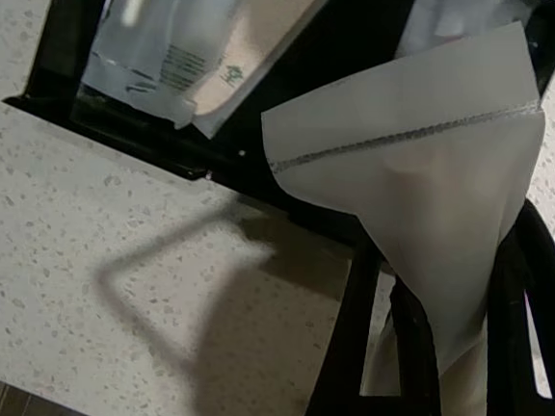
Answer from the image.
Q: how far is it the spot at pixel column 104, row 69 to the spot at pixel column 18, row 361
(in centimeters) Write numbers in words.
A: Sixteen centimetres
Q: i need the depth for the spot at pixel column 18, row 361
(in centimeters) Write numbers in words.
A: Thirty-six centimetres
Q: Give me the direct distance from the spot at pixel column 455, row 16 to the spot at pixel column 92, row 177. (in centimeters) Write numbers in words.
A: Twenty centimetres
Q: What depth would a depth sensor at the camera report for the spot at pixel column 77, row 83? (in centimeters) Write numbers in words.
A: Thirty-two centimetres
